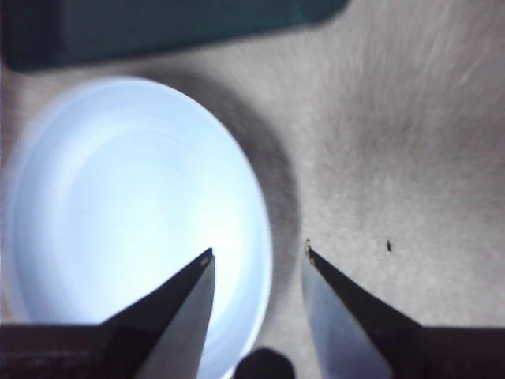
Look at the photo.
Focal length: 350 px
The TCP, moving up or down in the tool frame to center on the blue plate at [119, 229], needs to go 42 millimeters down.
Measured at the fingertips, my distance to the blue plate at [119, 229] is 155 millimeters.
